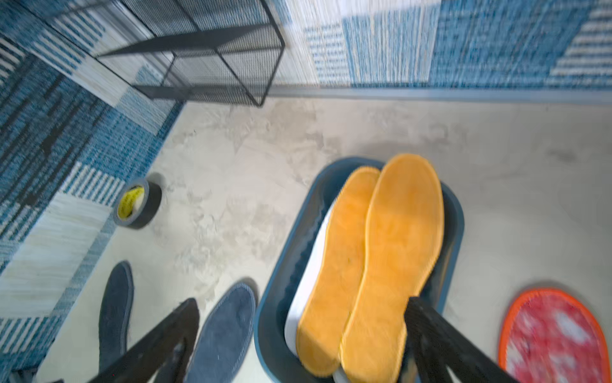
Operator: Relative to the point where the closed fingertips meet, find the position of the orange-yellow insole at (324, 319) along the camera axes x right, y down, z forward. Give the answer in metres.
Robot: (0.026, 0.096, 0.164)
